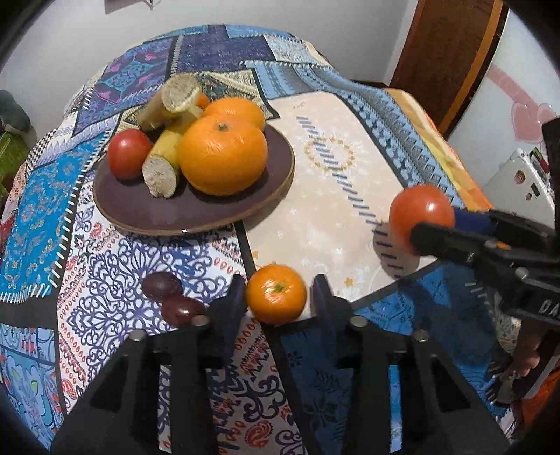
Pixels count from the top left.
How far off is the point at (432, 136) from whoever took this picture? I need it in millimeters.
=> 238 mm.
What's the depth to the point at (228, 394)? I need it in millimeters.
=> 83 mm.
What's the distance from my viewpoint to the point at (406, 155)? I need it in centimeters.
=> 20.9 cm.
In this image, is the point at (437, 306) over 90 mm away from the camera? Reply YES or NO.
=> YES.
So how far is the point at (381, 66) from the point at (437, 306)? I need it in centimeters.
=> 229.6 cm.
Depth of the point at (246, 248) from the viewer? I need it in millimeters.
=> 145 mm.
